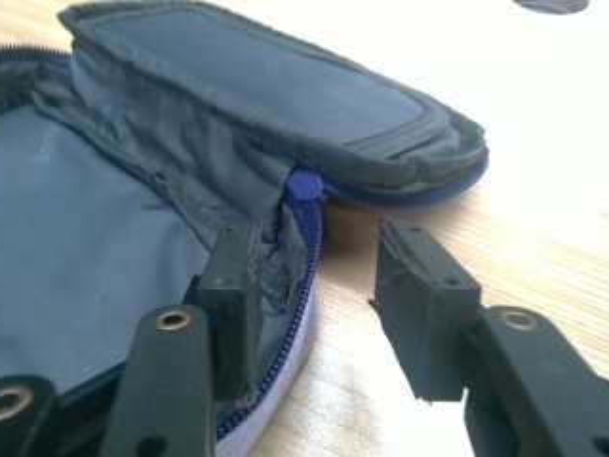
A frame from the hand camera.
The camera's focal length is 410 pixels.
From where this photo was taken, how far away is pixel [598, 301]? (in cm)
15.2 centimeters
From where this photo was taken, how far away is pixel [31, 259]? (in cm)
15.4 centimeters
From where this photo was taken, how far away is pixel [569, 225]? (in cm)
17.2 centimeters
